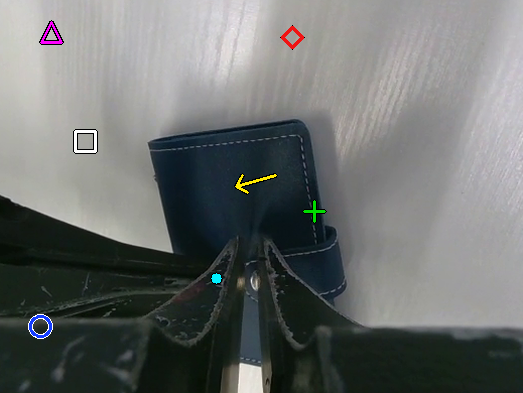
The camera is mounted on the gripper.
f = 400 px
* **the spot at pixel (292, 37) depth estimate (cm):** 14.1
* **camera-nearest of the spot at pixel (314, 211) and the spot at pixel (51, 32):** spot at pixel (314, 211)
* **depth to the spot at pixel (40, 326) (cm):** 3.4
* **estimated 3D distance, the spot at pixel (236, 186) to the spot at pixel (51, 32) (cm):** 13.3
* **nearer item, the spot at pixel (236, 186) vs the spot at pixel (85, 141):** spot at pixel (236, 186)
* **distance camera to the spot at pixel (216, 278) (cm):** 10.1
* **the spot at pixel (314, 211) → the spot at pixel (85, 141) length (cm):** 13.5
